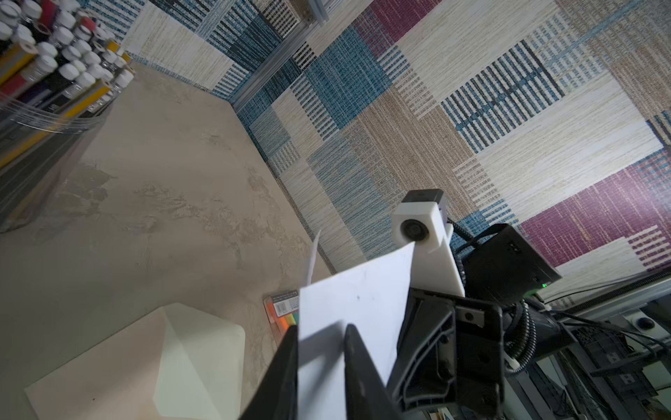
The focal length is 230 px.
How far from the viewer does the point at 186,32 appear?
0.544 m

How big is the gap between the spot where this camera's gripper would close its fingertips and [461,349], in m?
0.148

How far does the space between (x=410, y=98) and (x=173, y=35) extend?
1.976ft

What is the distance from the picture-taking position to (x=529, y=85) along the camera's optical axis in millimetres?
566

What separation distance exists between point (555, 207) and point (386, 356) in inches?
27.86

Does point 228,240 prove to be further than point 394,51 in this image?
No

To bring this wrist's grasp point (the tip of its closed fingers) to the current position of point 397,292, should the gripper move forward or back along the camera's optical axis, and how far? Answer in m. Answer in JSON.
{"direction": "forward", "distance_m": 0.024}

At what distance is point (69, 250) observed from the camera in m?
0.245

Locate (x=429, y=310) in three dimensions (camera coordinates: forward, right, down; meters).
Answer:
(0.173, 0.080, 0.074)

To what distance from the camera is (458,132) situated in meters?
0.624

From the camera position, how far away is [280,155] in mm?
804

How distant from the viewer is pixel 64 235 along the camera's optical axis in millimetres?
247

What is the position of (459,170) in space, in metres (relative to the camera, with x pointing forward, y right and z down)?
(0.633, 0.370, -0.082)

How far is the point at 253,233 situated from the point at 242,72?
51.0 centimetres

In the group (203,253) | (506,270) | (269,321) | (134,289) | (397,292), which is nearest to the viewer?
(397,292)

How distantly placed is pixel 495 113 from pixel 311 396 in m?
0.730

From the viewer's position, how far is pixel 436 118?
63.8 cm

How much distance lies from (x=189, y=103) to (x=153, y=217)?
0.348 m

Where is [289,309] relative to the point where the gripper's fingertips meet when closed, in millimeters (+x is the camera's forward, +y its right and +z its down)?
(355, -62, 140)

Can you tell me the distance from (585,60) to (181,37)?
0.924 metres

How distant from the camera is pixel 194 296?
0.329 m

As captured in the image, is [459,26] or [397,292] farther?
[459,26]

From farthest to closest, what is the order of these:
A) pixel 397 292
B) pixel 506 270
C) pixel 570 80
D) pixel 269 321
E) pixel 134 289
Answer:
1. pixel 570 80
2. pixel 269 321
3. pixel 134 289
4. pixel 506 270
5. pixel 397 292

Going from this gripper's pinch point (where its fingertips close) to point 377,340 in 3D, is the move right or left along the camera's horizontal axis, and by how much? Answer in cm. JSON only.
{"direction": "right", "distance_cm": 2.7}

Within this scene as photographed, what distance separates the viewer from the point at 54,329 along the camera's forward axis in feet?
0.682

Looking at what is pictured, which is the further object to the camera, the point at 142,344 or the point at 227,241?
the point at 227,241

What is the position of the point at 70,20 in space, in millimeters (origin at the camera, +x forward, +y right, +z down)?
(151, -162, -110)
